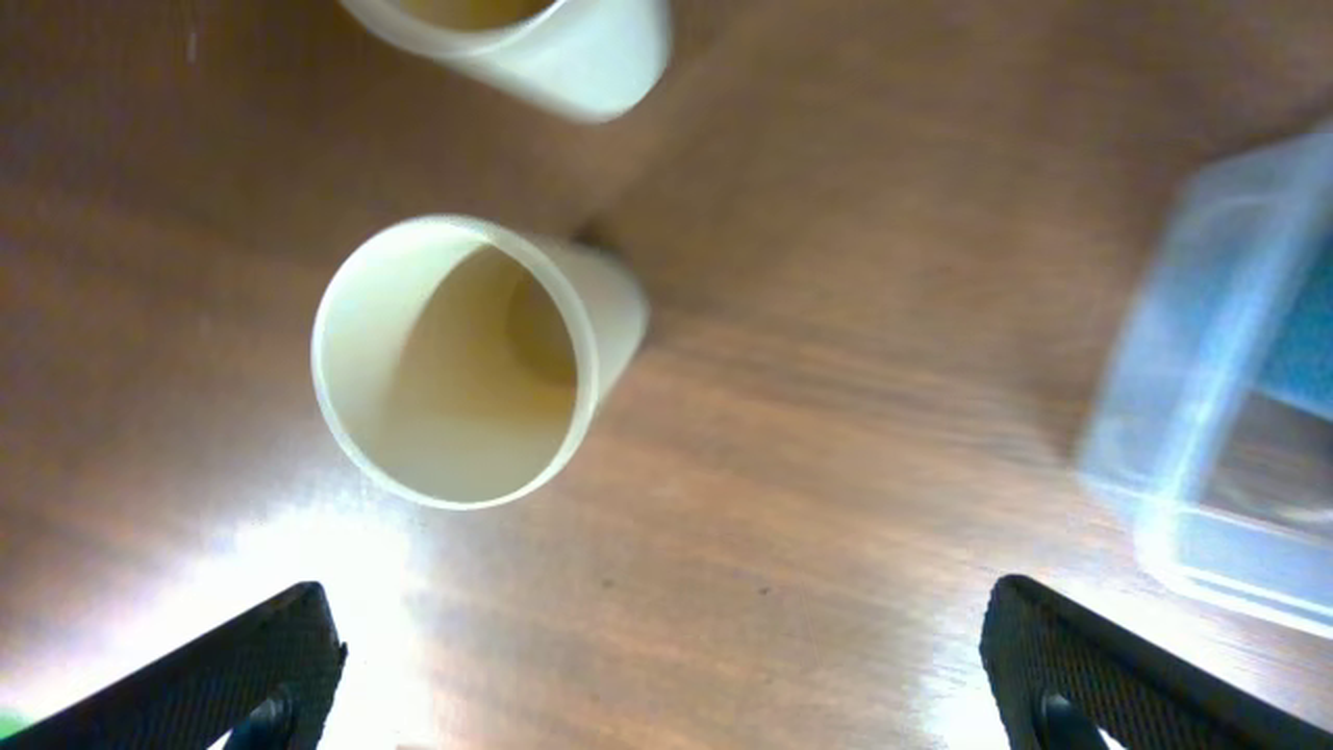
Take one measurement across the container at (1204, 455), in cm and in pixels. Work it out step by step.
Physical span ≈ 22.1 cm
Edges: (1205, 169), (1205, 598)
Apparent span = 598 − 169 = 429 px
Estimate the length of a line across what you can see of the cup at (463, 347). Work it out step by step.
Physical span ≈ 9.7 cm
Edges: (381, 484), (532, 235)
Apparent span = √((532 − 381)² + (484 − 235)²) = 291 px
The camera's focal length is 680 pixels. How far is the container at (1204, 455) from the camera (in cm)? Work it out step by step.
Depth = focal length × physical span / apparent span = 680 × 22.1 / 429 = 35.0 cm
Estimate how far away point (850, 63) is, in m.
0.332
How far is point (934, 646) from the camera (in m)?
0.381
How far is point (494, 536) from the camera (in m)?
0.409
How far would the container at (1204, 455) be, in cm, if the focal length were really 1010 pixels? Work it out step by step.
Depth = focal length × physical span / apparent span = 1010 × 22.1 / 429 = 52.0 cm
